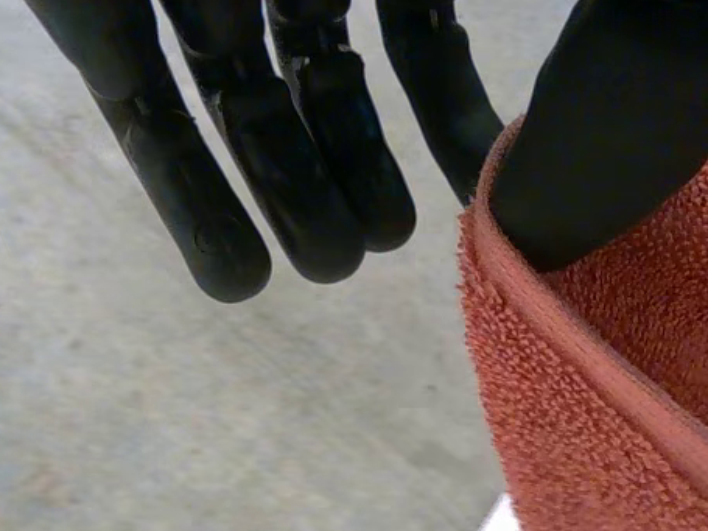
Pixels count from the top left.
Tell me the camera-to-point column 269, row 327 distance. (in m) approximately 0.726m
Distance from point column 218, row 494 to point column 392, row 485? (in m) approximately 0.198m
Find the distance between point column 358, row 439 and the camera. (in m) approximately 0.713m
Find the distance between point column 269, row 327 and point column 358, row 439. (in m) approximately 0.168m
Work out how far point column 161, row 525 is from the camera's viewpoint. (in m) approximately 0.635m
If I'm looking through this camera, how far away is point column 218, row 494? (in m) approximately 0.658m
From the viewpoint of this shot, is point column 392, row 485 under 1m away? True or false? true
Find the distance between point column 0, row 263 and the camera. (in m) approximately 0.673m
